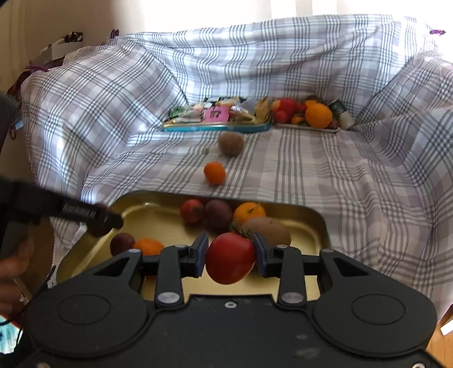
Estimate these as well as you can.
> Dragging both straight at the camera, does the kiwi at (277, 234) reach it before the small orange at (214, 171)?
yes
> Using a depth slice that isolates whichever of the kiwi and the small orange at (214, 171) is nearer, would the slice contain the small orange at (214, 171)?
no
